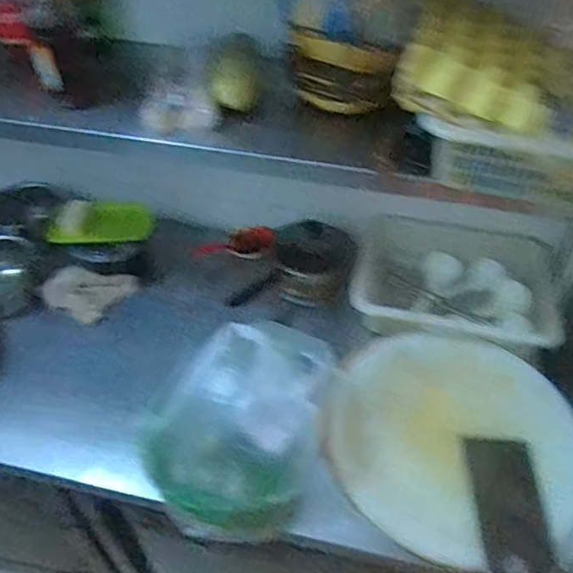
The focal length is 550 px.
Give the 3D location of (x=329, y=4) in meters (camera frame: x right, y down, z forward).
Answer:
(0.055, -0.363, 0.693)

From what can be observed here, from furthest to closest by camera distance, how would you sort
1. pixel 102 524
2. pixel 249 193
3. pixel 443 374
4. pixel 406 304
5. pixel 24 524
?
pixel 24 524, pixel 102 524, pixel 249 193, pixel 406 304, pixel 443 374

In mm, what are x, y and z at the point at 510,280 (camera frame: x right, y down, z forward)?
(437, -12, 1062)

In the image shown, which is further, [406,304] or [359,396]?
[406,304]

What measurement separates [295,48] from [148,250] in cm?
52.9

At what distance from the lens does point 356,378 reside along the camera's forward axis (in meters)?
0.906

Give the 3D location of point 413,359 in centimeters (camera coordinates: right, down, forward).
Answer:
(22.0, 12.4, 94.7)

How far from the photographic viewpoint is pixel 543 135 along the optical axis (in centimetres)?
59.7

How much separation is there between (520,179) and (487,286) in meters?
0.454

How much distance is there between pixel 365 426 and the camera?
0.851 metres

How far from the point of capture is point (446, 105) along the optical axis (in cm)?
60.2

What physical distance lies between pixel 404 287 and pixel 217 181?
0.460 meters

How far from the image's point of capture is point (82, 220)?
1083 mm

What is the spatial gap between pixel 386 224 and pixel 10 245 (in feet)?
2.448

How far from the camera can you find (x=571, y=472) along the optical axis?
78.2 cm

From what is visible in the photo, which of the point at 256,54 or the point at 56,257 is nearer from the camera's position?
the point at 256,54

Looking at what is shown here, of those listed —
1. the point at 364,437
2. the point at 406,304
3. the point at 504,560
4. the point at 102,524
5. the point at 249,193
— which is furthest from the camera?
the point at 102,524

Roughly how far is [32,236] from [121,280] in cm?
18.8

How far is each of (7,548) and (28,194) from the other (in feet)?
2.950

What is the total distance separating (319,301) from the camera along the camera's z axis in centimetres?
102.2

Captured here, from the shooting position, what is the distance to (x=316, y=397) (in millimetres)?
767

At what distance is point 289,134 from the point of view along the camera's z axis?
0.827 m

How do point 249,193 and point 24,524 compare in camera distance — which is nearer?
point 249,193
